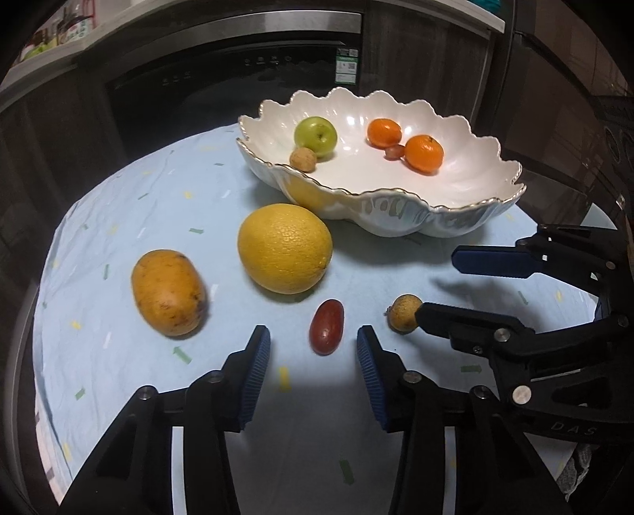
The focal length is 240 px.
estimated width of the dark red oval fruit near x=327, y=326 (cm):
1.8
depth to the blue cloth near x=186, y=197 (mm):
224
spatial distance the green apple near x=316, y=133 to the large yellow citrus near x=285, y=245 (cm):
16.2
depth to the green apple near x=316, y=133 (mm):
225
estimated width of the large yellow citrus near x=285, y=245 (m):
0.056
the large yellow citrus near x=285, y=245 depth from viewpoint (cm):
12.8
